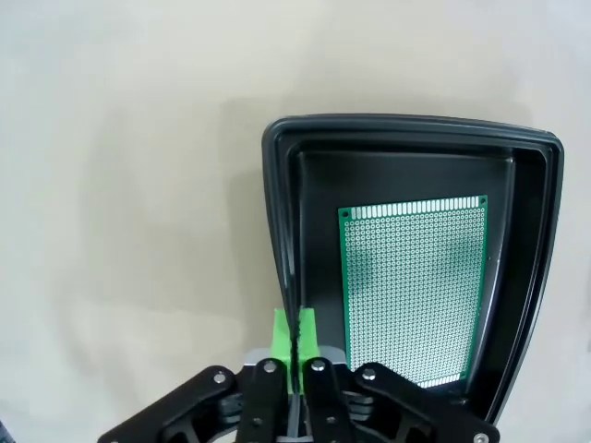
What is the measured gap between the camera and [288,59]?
13.9 centimetres

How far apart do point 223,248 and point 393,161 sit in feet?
0.300

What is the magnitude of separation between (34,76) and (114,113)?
0.066m

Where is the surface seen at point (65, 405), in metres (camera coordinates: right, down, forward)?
(-0.182, 0.142, 0.190)

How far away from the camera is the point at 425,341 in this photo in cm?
17.7

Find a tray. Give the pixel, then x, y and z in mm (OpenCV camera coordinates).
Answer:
(273, 212), at (-8, -5, 116)

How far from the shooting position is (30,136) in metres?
0.142

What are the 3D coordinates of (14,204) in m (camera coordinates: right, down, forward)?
(-0.171, -0.013, 0.151)

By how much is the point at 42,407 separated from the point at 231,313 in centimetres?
21.4

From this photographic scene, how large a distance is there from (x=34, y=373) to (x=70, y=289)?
0.344ft

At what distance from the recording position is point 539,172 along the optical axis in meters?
0.131

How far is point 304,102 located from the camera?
14.5 cm

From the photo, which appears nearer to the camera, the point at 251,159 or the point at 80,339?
the point at 251,159

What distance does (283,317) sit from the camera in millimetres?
132

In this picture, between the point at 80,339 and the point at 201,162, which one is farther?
the point at 80,339

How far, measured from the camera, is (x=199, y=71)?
0.139 metres

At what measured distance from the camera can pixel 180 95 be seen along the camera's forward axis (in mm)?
142
